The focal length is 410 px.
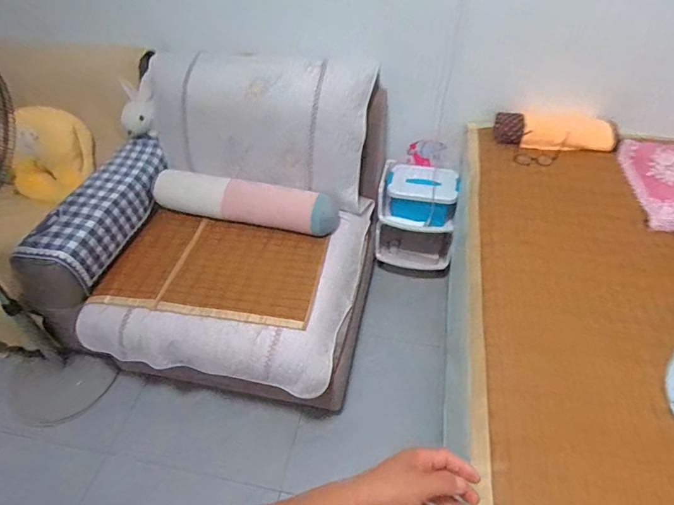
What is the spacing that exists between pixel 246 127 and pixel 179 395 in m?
1.027

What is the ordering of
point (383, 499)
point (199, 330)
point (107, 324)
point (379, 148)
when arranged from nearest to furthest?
point (383, 499), point (199, 330), point (107, 324), point (379, 148)

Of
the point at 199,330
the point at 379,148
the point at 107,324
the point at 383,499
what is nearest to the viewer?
the point at 383,499

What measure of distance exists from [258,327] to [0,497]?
110.6 cm

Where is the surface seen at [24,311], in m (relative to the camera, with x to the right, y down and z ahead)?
(-1.048, 0.198, 1.378)

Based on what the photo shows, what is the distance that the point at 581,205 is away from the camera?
1.245 meters

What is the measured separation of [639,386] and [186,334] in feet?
3.670

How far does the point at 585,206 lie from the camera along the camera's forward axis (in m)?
1.243

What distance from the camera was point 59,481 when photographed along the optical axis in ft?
4.741

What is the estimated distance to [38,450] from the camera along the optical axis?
1.484 m

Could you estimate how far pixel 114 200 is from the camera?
1423 millimetres

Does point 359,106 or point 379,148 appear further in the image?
point 379,148

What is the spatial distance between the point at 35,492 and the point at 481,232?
1721 millimetres

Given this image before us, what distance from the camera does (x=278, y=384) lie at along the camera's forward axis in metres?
1.167

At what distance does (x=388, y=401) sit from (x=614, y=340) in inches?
28.97

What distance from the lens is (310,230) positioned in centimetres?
139.0

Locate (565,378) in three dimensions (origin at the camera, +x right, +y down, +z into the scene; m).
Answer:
(0.478, 0.264, 0.864)

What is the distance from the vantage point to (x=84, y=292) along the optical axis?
1377 mm

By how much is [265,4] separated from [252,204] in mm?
642

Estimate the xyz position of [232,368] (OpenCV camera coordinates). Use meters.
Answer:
(-0.302, 0.335, 1.183)

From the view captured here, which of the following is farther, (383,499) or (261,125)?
(261,125)

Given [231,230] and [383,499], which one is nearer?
[383,499]

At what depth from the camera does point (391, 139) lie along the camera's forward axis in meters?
1.647
